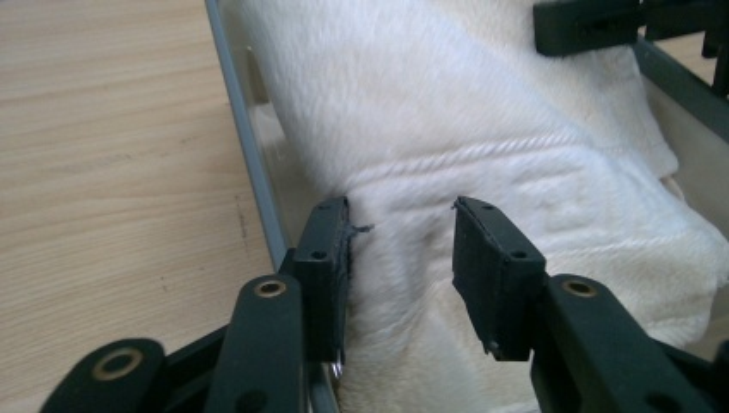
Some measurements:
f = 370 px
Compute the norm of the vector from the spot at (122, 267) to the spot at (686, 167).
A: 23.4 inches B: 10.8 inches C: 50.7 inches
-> B
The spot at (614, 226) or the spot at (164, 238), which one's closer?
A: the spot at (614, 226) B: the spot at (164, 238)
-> A
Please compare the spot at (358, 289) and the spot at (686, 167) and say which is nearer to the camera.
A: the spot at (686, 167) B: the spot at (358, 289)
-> B
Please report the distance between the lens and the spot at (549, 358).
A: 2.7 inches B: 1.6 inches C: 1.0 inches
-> A
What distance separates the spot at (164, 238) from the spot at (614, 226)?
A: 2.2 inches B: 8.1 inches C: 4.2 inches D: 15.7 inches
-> B
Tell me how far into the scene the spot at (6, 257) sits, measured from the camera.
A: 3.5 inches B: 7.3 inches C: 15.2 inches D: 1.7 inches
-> B
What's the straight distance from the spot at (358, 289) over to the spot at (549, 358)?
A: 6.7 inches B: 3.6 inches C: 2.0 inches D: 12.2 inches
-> C
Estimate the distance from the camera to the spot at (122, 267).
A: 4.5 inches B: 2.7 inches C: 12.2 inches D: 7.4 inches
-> D
